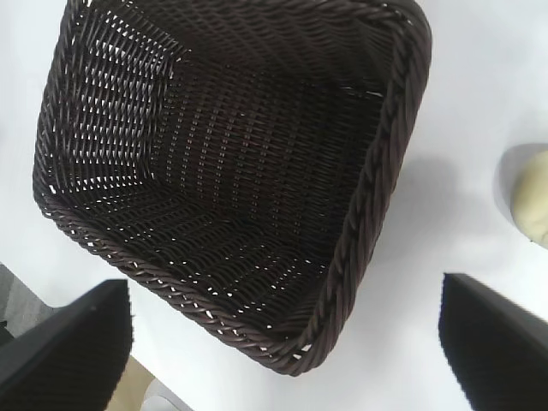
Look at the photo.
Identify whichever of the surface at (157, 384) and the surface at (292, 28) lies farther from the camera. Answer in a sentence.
The surface at (157, 384), it's more distant.
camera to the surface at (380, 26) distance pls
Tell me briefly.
0.186 metres.
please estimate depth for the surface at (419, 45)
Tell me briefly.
Estimated at 0.175 metres.
